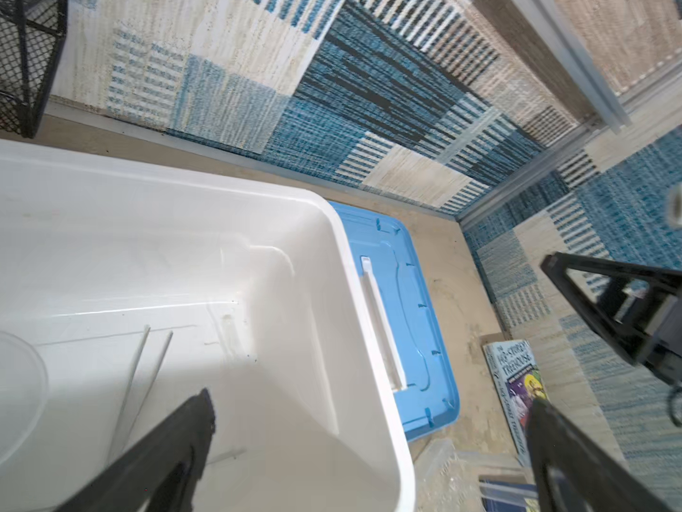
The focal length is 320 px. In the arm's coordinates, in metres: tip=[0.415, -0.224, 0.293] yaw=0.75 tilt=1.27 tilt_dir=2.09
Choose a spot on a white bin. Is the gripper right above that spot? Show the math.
White bin: at (128, 234)
Going straight down, the gripper lands at: (162, 497)
Offset right in the image ~ -0.096 m
Offset up in the image ~ 0.132 m
Image right, in the arm's axes = (cos(yaw), sin(yaw)) = (cos(0.75), sin(0.75)) = (0.732, 0.682)
Image up, in the arm's axes = (-sin(yaw), cos(yaw)) = (-0.682, 0.732)
Move = offset right * image right + offset up * image up = -0.096 * (0.732, 0.682) + 0.132 * (-0.682, 0.732) = (-0.160, 0.031) m
Target = tip + move = (0.415, -0.224) + (-0.160, 0.031) = (0.255, -0.193) m
Length of the move = sqrt((-0.160)**2 + 0.031**2) = 0.163 m
Lined up (within 0.02 m)? 0.163 >= 0.02, so no
